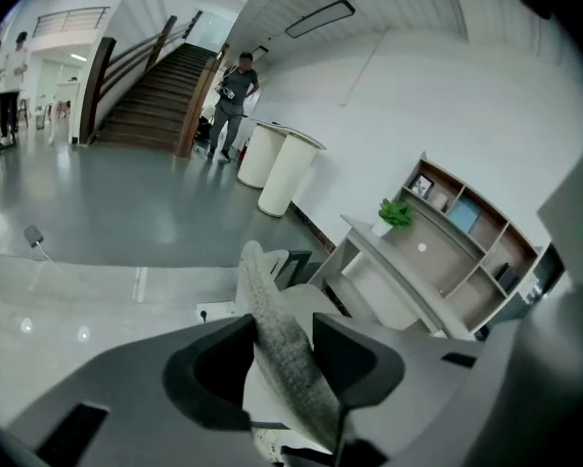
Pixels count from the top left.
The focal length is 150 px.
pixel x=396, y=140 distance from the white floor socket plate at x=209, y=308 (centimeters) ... 168.9
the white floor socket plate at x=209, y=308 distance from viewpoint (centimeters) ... 71.3
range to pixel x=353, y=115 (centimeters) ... 125.1
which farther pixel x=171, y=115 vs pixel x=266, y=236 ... pixel x=171, y=115
